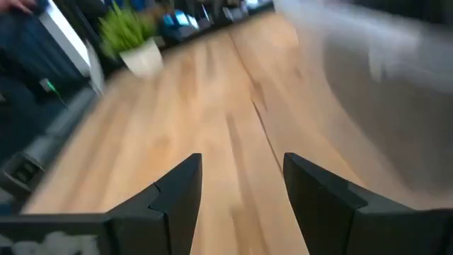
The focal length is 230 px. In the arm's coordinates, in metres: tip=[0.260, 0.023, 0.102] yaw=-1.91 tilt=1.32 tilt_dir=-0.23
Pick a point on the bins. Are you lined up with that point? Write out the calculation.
Bins: pixel (400, 99)
Where the gripper would land, going straight down: below the picture
Gap right in the picture ≈ 0.155 m
Gap up in the picture ≈ 0.151 m
Picture right, in the arm's axes = (cos(yaw), sin(yaw)) = (cos(-1.91), sin(-1.91)) = (-0.333, -0.943)
Picture up, in the arm's axes = (-sin(yaw), cos(yaw)) = (0.943, -0.333)
Move = gap right · picture right + gap up · picture up = 0.155 · (-0.333, -0.943) + 0.151 · (0.943, -0.333) = (0.091, -0.196) m
Goal = tip + move = (0.260, 0.023) + (0.091, -0.196) = (0.351, -0.173) m
Distance to move = √(0.091² + (-0.196)²) = 0.216 m
Lined up (within 0.02 m)? 0.216 ≥ 0.02, so no
